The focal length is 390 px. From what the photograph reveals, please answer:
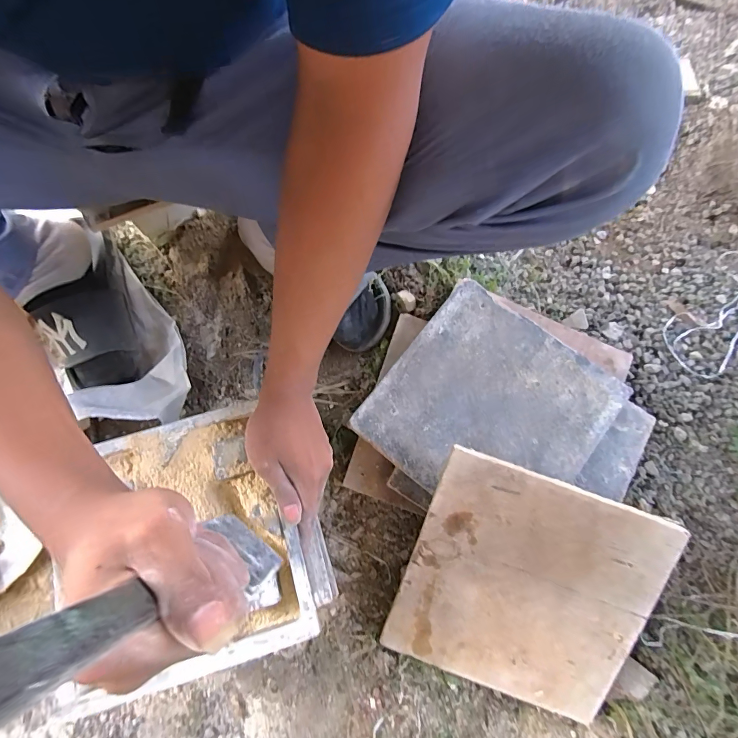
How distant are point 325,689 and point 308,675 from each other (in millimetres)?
24

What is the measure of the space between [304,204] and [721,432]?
0.596 m

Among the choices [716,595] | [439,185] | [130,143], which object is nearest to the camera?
[439,185]

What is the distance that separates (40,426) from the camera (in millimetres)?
231

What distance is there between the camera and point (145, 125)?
1.085 feet

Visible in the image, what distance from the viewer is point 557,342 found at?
48.8 cm

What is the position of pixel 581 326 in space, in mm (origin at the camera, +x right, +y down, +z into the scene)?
(304, -60, 560)

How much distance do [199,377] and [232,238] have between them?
223 mm

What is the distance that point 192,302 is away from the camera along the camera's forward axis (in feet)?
1.908

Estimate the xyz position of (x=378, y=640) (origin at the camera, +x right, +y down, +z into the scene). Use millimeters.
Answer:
(11, 316, 455)

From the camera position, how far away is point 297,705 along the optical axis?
44.4 cm

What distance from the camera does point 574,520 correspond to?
1.305 ft

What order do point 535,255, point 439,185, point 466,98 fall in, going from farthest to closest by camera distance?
point 535,255, point 439,185, point 466,98

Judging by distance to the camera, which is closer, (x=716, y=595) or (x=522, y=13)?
(x=522, y=13)

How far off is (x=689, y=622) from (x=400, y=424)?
1.334ft

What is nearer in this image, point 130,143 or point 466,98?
point 466,98

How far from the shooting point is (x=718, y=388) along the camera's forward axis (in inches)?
20.75

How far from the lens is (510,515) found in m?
0.408

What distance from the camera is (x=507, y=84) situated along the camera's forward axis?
240mm

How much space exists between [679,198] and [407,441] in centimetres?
59.5

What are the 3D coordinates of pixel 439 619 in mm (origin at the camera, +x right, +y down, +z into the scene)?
(79, 280, 437)

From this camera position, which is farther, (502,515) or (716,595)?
(716,595)

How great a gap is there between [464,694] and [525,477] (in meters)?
0.275
